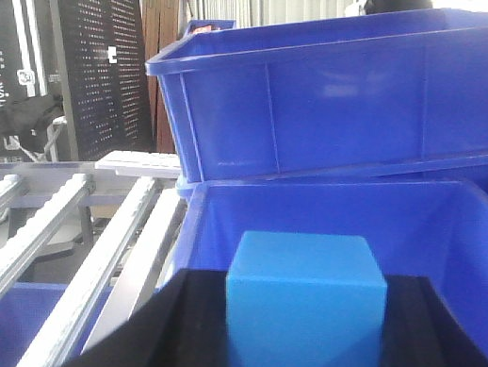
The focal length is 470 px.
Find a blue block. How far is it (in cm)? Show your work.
Location: (307, 292)
Edges: (228, 322), (380, 328)
Span in the image = √((380 - 228)² + (328 - 322)²) = 152 px
True span ≈ 3.4 cm
Depth = focal length × true span / span in the image = 470 × 3.4 / 152 = 10.5 cm
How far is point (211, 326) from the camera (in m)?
0.097
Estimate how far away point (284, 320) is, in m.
0.103
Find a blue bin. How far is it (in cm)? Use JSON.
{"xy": [364, 94], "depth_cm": 56.7}
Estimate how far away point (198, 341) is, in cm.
9.2
